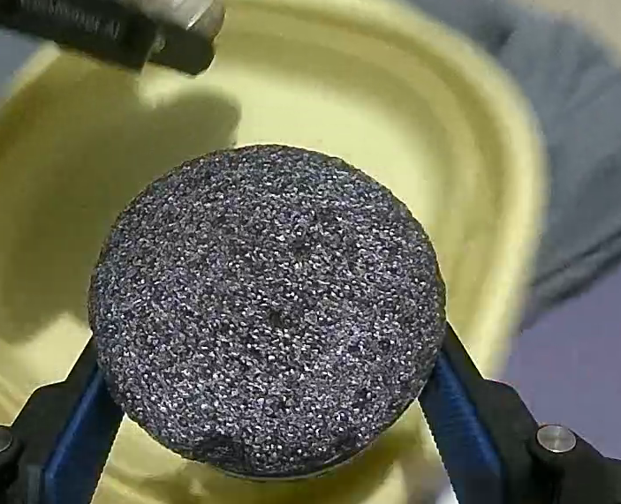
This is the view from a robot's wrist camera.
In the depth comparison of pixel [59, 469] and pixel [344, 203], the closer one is pixel [59, 469].
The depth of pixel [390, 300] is 10 centimeters.
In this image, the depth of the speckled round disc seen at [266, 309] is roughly 10 centimeters.
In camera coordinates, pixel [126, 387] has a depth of 9 centimeters.
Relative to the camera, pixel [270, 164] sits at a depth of 11 centimeters.
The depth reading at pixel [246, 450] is 9 centimeters.
